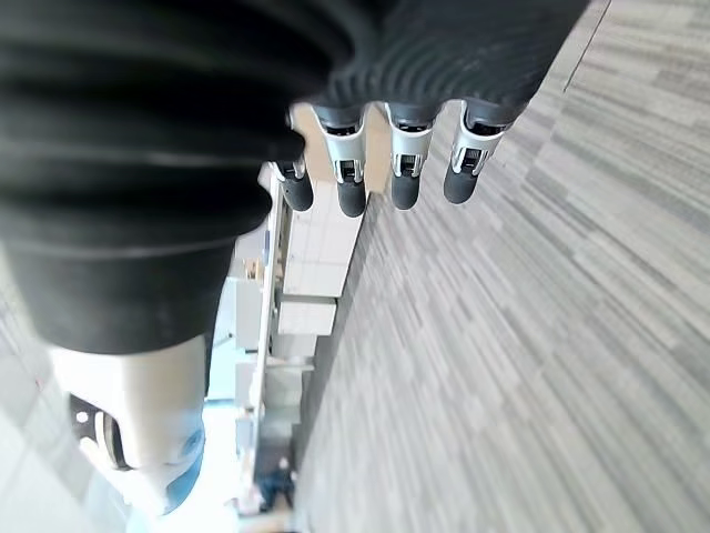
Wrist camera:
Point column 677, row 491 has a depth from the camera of 64.5 cm.
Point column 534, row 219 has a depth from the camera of 99.7 cm.
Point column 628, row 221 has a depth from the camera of 75.3 cm.
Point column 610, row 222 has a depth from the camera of 79.0 cm.
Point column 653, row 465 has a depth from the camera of 68.8 cm.
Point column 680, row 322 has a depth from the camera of 65.5 cm.
